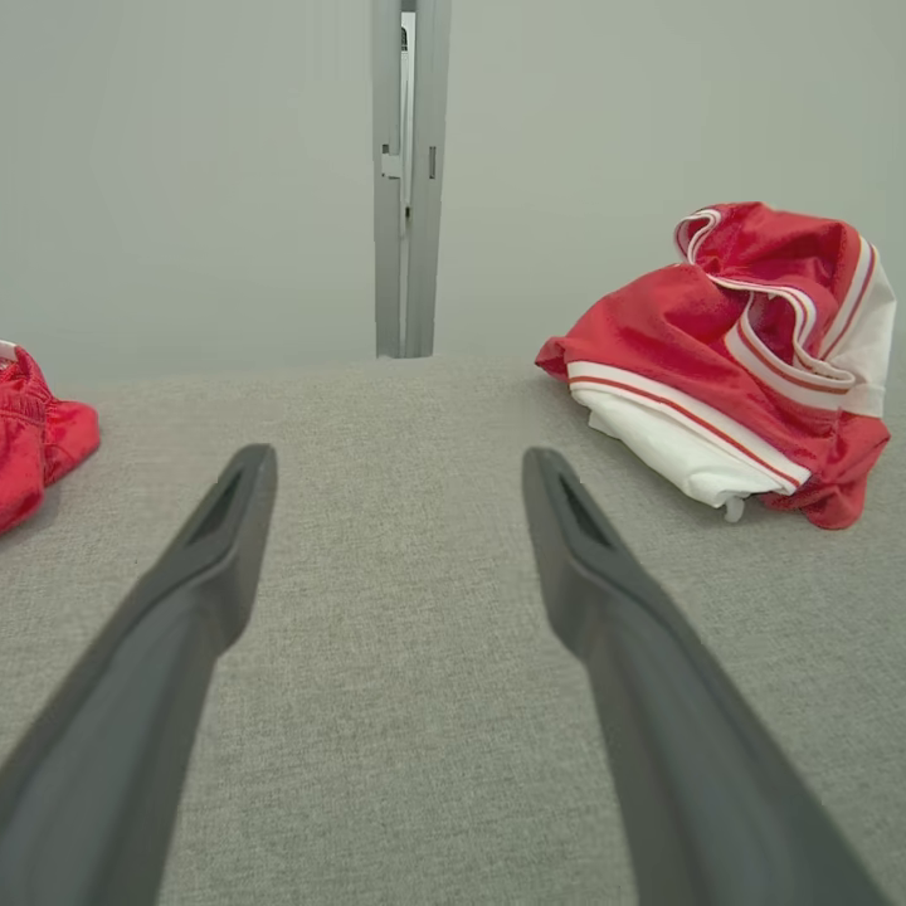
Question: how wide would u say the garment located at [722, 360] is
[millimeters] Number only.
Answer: 153

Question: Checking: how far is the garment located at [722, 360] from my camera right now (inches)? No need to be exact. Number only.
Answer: 12

